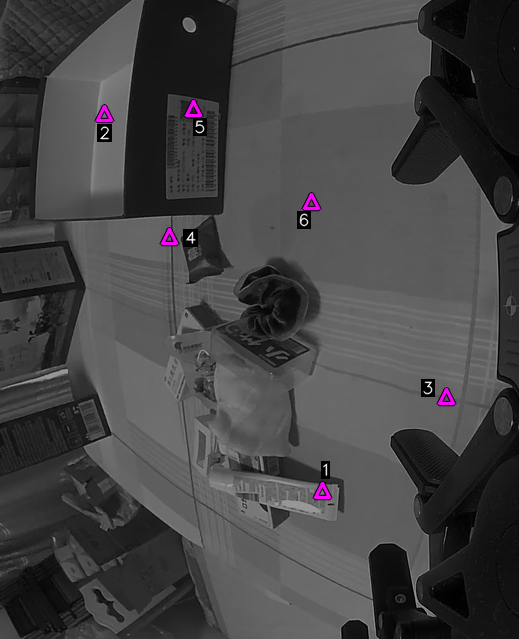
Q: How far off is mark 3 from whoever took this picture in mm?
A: Seen from the camera, mark 3 lies at a depth of 259 mm.
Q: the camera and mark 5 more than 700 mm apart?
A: no
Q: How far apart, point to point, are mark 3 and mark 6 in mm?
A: From mark 3 to mark 6 it is 195 mm.
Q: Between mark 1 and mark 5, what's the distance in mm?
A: A straight line from mark 1 to mark 5 would be 390 mm long.
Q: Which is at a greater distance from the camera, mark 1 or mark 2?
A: Of the two, mark 1 and mark 2, the farther is mark 2.
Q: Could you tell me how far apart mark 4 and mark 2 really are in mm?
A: From mark 4 to mark 2 it is 291 mm.
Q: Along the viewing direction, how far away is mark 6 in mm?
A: Relative to the camera, mark 6 sits at a depth of 308 mm.
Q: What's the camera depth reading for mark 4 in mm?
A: The distance from the camera to mark 4 is 452 mm.
